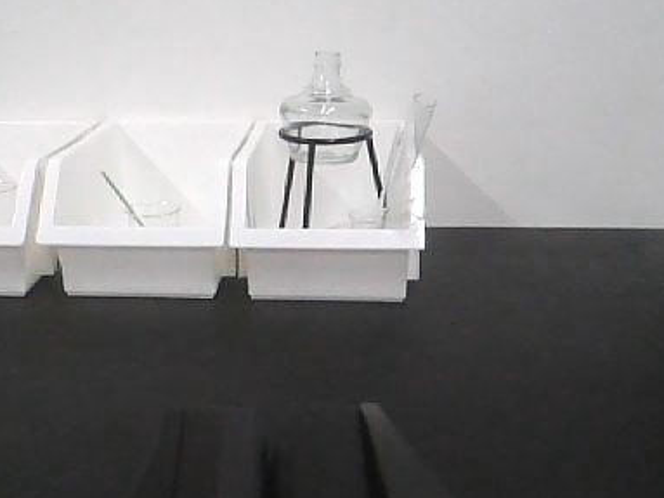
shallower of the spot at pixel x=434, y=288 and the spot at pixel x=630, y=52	The spot at pixel x=434, y=288
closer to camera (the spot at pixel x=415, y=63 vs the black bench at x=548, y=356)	The black bench at x=548, y=356
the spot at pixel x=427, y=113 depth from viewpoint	662 millimeters
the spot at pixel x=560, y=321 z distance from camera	664 millimeters
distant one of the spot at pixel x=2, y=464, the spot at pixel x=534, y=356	The spot at pixel x=534, y=356
